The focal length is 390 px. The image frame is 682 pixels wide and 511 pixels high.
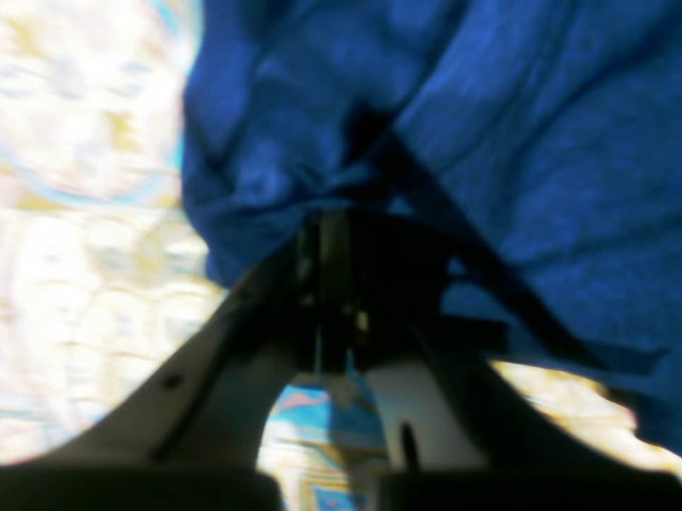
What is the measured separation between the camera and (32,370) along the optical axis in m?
0.170

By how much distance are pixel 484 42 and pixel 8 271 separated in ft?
0.645

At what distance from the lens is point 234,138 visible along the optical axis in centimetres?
12.6

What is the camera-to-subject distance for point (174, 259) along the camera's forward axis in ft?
0.483

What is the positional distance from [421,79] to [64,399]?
20.0cm

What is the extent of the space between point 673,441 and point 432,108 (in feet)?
0.472

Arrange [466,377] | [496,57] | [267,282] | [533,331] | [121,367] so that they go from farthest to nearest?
[121,367]
[533,331]
[496,57]
[267,282]
[466,377]

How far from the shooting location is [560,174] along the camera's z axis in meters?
0.120

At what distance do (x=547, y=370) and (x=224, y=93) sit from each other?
0.147 metres

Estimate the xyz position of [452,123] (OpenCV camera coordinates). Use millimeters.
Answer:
(33, -39, 116)

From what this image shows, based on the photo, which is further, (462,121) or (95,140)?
(95,140)

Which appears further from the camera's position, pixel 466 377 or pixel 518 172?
pixel 518 172

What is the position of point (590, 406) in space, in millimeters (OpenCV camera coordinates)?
(93, 56, 144)

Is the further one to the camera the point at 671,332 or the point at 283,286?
the point at 671,332

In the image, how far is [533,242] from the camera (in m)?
0.126

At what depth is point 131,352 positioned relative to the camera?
161mm

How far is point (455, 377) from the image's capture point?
0.065m

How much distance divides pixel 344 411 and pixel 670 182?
136mm

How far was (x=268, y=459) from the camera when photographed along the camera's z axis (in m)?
0.169

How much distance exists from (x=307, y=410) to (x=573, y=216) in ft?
0.400

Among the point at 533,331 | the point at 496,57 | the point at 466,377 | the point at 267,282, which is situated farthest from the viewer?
the point at 533,331

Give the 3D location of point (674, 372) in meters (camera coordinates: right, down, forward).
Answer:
(0.111, 0.039, 0.129)

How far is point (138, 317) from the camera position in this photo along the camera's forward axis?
15.6 centimetres
